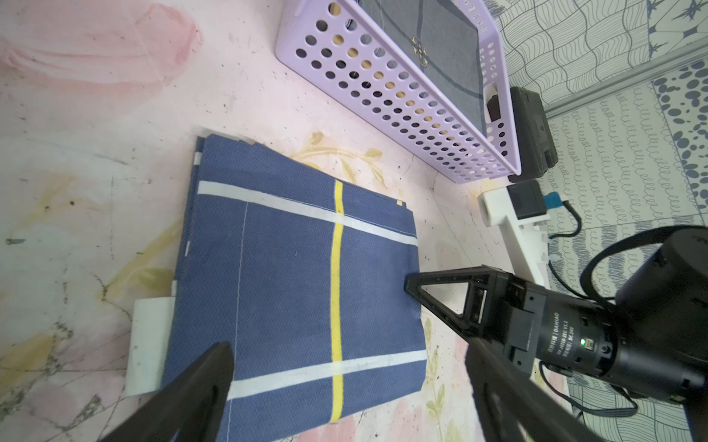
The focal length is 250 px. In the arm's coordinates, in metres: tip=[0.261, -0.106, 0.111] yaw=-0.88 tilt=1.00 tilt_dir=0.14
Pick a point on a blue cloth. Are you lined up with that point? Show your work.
Blue cloth: at (254, 272)
Spot straight below the gripper: (263, 335)
Error right in the picture ≈ -0.011 m
Error up in the picture ≈ 0.038 m
Picture right, in the arm's axes = (cos(yaw), sin(yaw)) = (cos(-0.88), sin(-0.88)) = (0.637, -0.771)
Picture up, in the arm's axes = (-sin(yaw), cos(yaw)) = (0.771, 0.637)
Move = error right × picture right + error up × picture up = -0.011 × (0.637, -0.771) + 0.038 × (0.771, 0.637) = (0.022, 0.033) m
Target = tip + move = (0.261, -0.106) + (0.022, 0.033) = (0.283, -0.073) m
Distance to move = √(0.022² + 0.033²) = 0.040 m
Lined up (within 0.02 m)? 0.040 ≥ 0.02, so no
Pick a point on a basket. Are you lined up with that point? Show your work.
Basket: at (325, 48)
Spot straight below the gripper: (263, 335)
Error right in the picture ≈ 0.011 m
Error up in the picture ≈ 0.201 m
Picture right, in the arm's axes = (cos(yaw), sin(yaw)) = (cos(-0.88), sin(-0.88)) = (0.637, -0.771)
Picture up, in the arm's axes = (-sin(yaw), cos(yaw)) = (0.771, 0.637)
Move = error right × picture right + error up × picture up = 0.011 × (0.637, -0.771) + 0.201 × (0.771, 0.637) = (0.162, 0.120) m
Target = tip + move = (0.261, -0.106) + (0.162, 0.120) = (0.423, 0.014) m
Distance to move = √(0.162² + 0.120²) = 0.202 m
Lined up (within 0.02 m)? 0.202 ≥ 0.02, so no
